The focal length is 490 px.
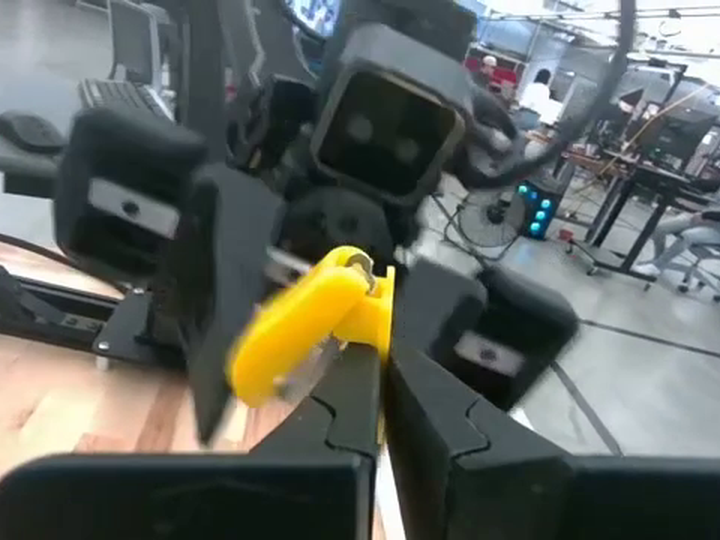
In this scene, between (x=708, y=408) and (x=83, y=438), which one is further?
(x=708, y=408)

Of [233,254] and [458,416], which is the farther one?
[233,254]

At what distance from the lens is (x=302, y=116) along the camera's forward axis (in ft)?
0.807

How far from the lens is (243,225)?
5.77 inches

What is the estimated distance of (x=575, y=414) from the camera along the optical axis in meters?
2.335

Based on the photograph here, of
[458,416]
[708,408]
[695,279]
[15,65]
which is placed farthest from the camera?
[695,279]

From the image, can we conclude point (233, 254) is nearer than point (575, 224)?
Yes

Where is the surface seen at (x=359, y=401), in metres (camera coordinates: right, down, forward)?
(0.000, 0.020, 0.073)

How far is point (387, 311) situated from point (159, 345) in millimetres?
438

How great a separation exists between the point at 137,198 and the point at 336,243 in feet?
0.234

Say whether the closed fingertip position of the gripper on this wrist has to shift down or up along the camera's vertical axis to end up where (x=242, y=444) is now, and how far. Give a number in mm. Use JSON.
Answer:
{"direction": "down", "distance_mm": 138}

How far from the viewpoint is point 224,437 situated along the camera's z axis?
1.432 feet

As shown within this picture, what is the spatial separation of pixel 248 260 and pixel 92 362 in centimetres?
40.2

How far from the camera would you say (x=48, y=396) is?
0.409 m

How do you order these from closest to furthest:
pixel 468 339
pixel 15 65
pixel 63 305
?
pixel 468 339
pixel 63 305
pixel 15 65

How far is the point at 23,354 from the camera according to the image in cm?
43.9

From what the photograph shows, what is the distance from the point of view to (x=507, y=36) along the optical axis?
445.3 centimetres

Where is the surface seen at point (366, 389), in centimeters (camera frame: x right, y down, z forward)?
(0.1, 1.9, 7.8)

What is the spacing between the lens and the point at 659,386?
2870mm

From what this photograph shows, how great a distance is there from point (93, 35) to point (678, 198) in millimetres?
5466

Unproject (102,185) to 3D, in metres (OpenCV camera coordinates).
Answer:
(-0.087, -0.029, 0.161)

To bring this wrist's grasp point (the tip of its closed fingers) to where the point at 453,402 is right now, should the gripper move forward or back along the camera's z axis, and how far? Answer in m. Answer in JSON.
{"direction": "back", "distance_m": 0.036}

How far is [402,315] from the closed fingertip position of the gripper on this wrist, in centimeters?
4.7

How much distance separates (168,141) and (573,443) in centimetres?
234.9

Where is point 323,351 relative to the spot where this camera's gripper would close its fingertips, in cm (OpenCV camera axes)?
(-1.2, -0.2, -0.9)

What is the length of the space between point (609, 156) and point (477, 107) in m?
4.685

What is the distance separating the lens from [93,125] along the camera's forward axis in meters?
0.149
